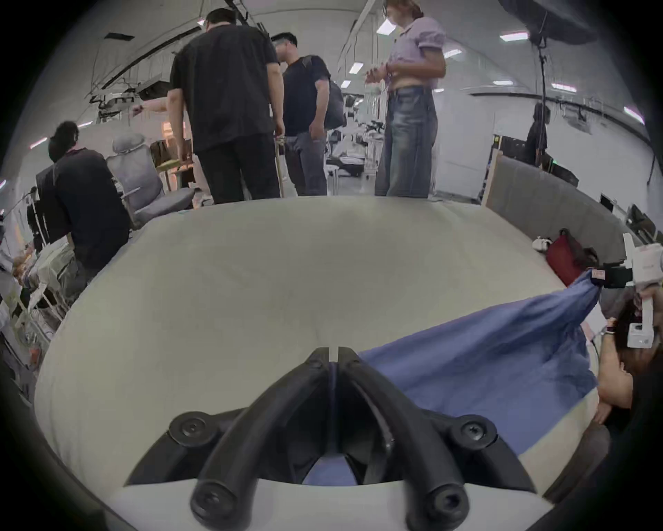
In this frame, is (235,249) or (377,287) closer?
(377,287)

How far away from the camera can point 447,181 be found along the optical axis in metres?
2.657

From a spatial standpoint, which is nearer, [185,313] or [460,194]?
[185,313]

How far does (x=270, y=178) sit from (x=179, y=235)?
522 mm

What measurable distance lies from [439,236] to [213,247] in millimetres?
716

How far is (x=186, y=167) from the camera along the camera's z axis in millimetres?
1383

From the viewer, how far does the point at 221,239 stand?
552mm

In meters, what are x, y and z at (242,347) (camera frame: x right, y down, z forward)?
(-0.142, 0.130, 0.275)

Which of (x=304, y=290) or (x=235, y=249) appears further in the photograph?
(x=235, y=249)

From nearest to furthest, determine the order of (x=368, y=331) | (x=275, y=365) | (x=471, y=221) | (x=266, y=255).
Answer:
(x=275, y=365), (x=368, y=331), (x=266, y=255), (x=471, y=221)

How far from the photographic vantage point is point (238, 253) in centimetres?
48.7

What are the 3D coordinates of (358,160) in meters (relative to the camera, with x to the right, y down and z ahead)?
(0.494, -1.943, 3.270)

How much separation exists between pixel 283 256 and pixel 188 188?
1586mm

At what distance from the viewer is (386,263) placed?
0.465m

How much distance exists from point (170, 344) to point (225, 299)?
0.145 metres

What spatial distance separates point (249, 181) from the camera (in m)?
0.871

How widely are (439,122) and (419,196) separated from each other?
2481 millimetres

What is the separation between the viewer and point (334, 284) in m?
0.401

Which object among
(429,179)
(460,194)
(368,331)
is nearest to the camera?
(368,331)

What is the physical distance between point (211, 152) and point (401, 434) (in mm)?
1076

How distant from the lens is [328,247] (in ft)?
1.689

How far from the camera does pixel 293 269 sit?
0.439 meters

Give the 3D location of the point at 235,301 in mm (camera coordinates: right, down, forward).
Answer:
(-189, 69, 352)
